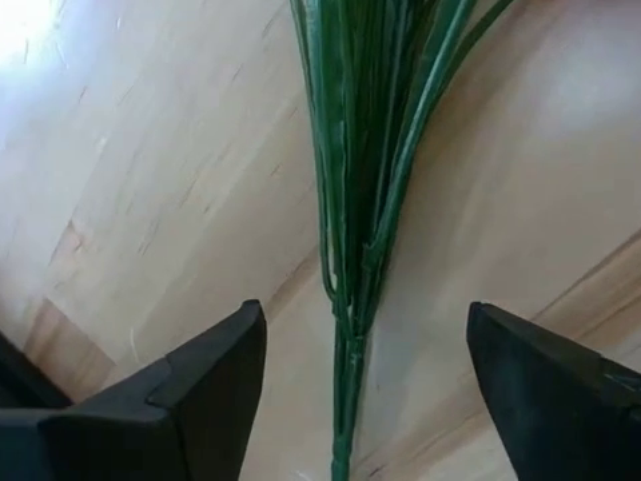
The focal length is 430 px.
**Question:** Compared with the surface at (557, 118), is the surface at (387, 279) closer to the camera? Reply YES or NO.
**Answer:** NO

**Question:** How far off is the surface at (167, 360) from whoever took this picture? (Unit: centimetres) Number only.
**Answer:** 7.4

**Question:** Measure the straight-line distance from the surface at (387, 279) to the surface at (32, 271). (Unit: centimetres) Number only.
**Answer:** 14.0

**Question:** Could you tell me how far apart the surface at (24, 87) and the surface at (557, 118) really are? (Unit: centimetres) Number only.
**Answer:** 16.5

**Question:** Find the distance between the surface at (330, 233) and the camera. (Unit: centimetres) Number only.
**Answer:** 11.4

**Question:** How far from the camera would you say the surface at (32, 271) is? (Unit: centimetres) Number only.
**Answer:** 17.0

